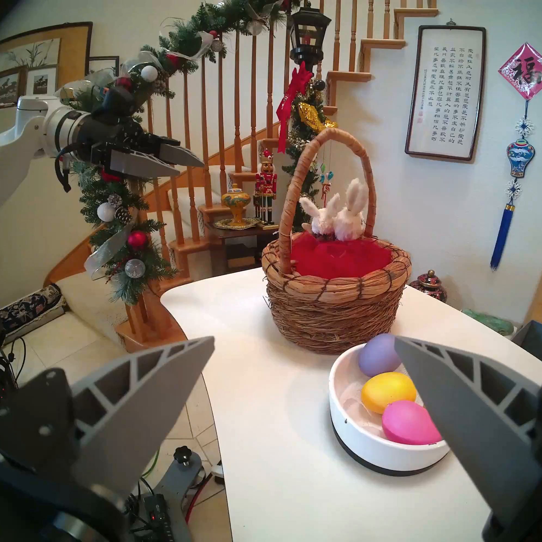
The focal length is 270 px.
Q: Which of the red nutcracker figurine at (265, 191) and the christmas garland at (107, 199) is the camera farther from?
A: the red nutcracker figurine
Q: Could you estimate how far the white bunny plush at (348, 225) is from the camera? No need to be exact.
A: ~18 inches
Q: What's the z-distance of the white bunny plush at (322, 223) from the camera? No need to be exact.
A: ~18 inches
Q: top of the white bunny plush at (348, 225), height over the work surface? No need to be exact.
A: ~8 inches
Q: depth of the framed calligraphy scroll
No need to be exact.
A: ~48 inches
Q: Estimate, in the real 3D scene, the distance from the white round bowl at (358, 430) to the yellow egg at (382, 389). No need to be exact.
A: ~2 inches
